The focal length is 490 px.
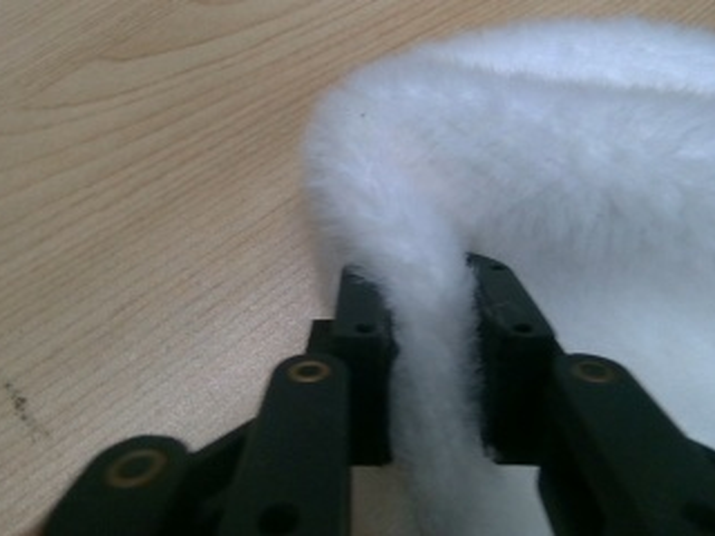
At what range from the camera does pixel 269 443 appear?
0.057 m

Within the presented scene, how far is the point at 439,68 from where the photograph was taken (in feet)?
0.373

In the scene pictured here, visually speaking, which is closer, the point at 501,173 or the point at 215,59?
the point at 501,173

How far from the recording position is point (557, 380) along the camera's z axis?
0.067 m

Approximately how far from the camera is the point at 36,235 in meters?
0.122

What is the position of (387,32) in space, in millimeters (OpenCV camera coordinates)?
(9, -67, 137)

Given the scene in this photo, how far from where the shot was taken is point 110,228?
0.123 m

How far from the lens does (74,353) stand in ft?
0.381

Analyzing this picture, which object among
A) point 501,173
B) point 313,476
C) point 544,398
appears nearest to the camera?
point 313,476

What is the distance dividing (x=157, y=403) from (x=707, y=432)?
119mm

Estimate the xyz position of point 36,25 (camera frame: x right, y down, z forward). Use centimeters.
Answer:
(-8.7, -6.6, 13.4)

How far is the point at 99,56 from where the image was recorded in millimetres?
133

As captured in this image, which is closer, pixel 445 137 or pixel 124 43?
pixel 445 137

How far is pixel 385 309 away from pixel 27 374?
89mm

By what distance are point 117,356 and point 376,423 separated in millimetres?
71

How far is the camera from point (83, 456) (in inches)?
4.38

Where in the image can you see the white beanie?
(615, 224)
